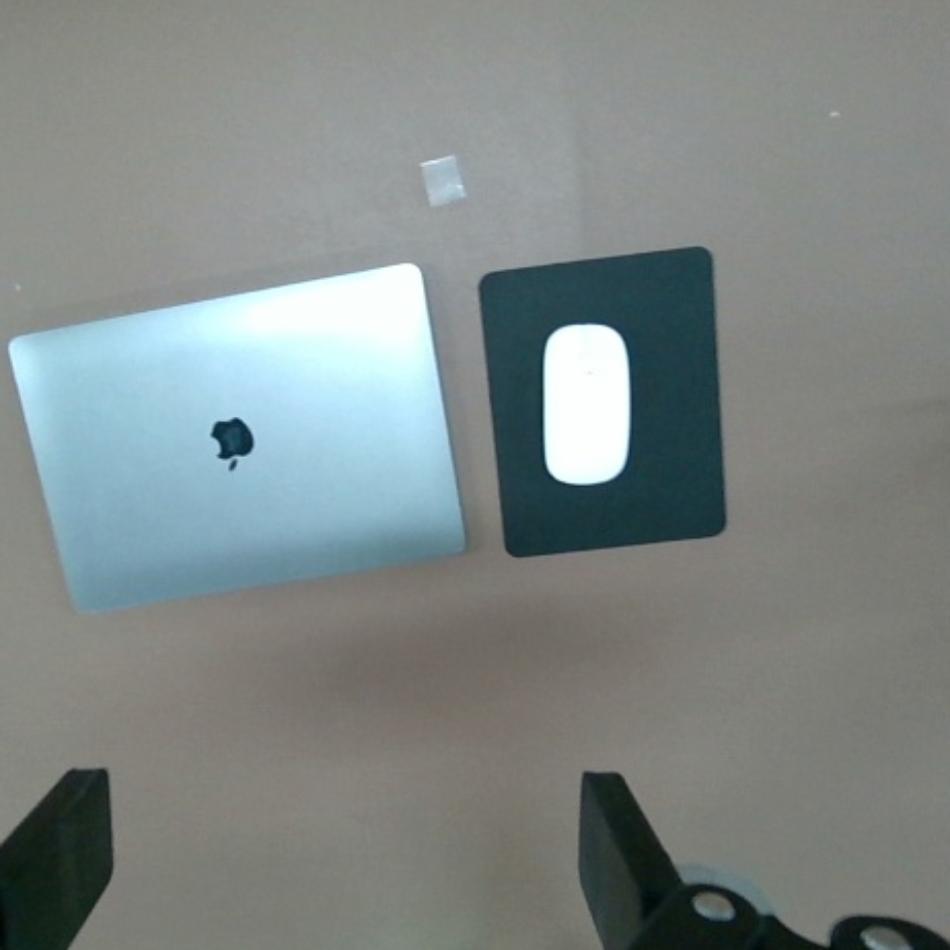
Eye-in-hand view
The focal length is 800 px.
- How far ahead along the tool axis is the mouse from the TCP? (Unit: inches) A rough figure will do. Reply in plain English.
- 16 inches more.
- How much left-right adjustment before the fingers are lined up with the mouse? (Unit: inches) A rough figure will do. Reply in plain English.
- That's 6 inches right.
